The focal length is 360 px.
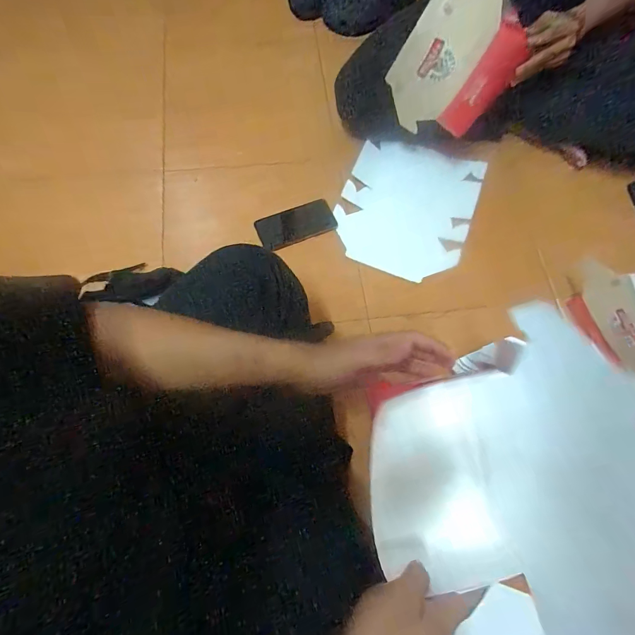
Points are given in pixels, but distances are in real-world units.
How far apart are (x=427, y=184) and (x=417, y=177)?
0.029 metres

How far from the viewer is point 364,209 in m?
0.809

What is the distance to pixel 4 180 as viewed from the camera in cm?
80.1

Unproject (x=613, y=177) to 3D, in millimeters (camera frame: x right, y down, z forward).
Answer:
(700, -333, 854)

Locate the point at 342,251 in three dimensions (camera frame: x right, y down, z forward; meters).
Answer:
(0.053, -0.141, 0.768)

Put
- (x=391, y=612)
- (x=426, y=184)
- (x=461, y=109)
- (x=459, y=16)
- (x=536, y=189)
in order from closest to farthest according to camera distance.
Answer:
(x=391, y=612) → (x=459, y=16) → (x=461, y=109) → (x=426, y=184) → (x=536, y=189)

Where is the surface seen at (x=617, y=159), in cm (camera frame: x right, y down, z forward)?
(69.9, -36.9, 84.2)

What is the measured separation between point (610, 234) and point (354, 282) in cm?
64.6

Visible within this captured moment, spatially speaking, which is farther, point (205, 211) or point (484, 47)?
point (205, 211)

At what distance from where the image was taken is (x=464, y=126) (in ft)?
2.445

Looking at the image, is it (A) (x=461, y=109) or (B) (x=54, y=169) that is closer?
(A) (x=461, y=109)

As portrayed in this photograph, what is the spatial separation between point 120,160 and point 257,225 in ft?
1.384

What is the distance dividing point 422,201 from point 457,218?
8.5 centimetres

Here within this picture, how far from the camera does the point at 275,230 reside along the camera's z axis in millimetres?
777

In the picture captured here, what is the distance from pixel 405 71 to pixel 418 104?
73 millimetres

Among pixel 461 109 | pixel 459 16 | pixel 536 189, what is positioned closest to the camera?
pixel 459 16

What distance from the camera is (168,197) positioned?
76.8 centimetres

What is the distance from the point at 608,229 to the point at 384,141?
577 millimetres

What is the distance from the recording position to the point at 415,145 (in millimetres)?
853

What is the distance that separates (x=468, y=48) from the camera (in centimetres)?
62.6

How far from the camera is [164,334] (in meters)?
0.355

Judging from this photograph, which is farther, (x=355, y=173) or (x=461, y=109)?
(x=355, y=173)

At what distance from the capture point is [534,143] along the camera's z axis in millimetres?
887
